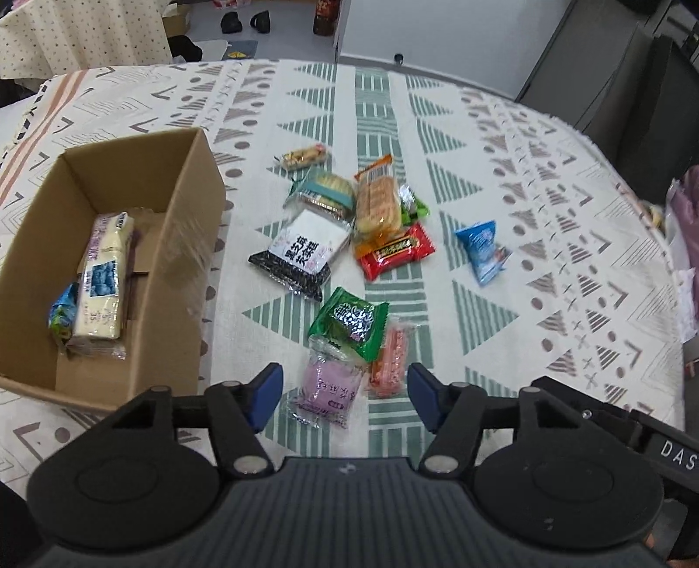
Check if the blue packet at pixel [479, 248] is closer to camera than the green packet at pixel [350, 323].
No
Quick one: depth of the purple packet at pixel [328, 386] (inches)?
~8.7 inches
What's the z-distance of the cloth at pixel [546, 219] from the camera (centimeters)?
~36.6 centimeters
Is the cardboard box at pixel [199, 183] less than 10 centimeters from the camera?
No
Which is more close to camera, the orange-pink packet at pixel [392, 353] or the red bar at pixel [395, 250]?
The orange-pink packet
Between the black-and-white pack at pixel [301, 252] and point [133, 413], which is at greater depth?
The black-and-white pack at pixel [301, 252]
